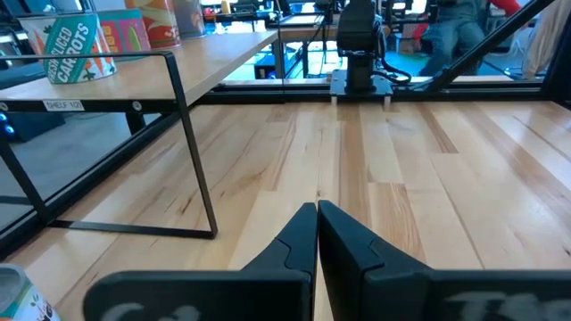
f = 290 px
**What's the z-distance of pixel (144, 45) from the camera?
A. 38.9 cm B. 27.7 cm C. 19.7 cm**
A

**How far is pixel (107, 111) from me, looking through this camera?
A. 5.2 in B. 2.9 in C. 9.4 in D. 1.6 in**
C

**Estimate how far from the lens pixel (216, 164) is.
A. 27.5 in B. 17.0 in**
B

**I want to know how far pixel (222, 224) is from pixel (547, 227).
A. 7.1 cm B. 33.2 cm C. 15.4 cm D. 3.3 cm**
B

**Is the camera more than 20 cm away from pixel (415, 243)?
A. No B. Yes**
B

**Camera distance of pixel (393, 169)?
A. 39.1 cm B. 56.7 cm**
A

